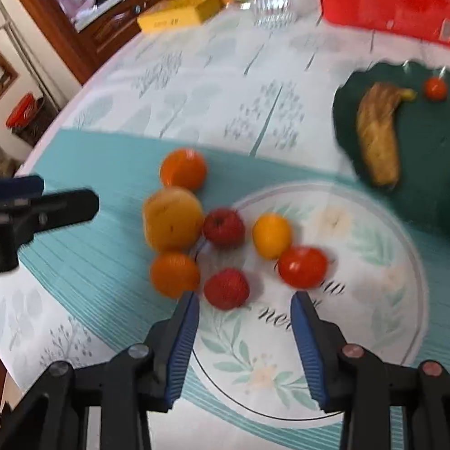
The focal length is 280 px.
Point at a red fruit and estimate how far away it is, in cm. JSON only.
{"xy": [226, 289], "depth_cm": 18.9}
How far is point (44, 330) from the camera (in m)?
0.24
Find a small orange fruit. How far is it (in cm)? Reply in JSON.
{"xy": [184, 167], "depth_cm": 24.2}
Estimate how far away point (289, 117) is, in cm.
28.2
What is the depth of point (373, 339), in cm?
17.5
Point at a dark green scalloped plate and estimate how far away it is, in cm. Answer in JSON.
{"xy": [435, 134], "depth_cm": 22.4}
